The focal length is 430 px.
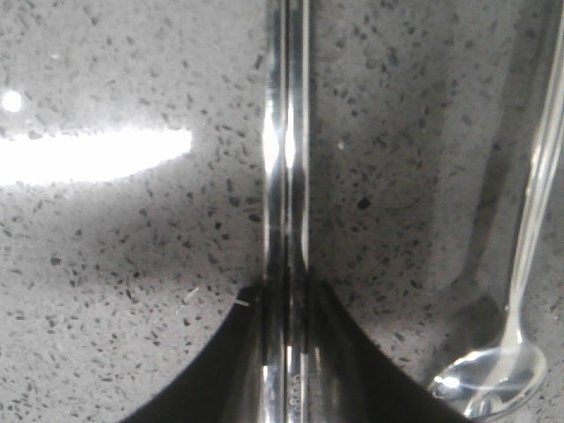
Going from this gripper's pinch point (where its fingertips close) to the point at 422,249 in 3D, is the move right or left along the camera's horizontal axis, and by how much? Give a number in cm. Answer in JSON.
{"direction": "right", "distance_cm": 3.8}

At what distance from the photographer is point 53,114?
104 millimetres

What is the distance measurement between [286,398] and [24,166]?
10.0 cm

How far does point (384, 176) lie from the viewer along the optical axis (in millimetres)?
116

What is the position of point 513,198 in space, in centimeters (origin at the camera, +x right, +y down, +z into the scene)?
(6.5, -0.1, 12.1)

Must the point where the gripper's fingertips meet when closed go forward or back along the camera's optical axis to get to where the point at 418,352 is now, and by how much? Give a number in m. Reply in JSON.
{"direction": "forward", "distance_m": 0.022}

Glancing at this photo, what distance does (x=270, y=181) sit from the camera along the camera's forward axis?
113 mm

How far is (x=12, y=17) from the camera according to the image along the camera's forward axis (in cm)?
9.6

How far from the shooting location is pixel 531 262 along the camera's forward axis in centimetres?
12.9

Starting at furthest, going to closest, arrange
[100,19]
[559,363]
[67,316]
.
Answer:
1. [559,363]
2. [67,316]
3. [100,19]

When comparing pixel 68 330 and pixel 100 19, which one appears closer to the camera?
pixel 100 19

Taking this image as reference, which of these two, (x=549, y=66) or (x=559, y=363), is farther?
(x=559, y=363)

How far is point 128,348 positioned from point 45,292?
28 millimetres

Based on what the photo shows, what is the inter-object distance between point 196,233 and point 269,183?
2.4 centimetres

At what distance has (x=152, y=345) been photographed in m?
0.13

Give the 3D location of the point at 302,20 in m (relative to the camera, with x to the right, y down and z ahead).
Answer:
(0.005, -0.041, 0.100)

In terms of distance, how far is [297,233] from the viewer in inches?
4.66

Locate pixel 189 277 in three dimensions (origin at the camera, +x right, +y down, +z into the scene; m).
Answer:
(-0.025, 0.021, 0.122)

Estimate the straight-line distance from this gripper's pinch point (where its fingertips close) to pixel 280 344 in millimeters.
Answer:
17

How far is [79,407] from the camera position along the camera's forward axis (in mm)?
136

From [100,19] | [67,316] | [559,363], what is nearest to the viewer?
[100,19]

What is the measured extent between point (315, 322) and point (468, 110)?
6.5 centimetres

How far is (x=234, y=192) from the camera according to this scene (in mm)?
114

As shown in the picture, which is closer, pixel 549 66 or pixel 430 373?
pixel 549 66

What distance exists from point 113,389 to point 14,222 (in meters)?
0.06

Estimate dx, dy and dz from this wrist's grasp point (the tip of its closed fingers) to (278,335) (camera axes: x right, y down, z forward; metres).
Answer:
(-0.003, 0.008, 0.012)
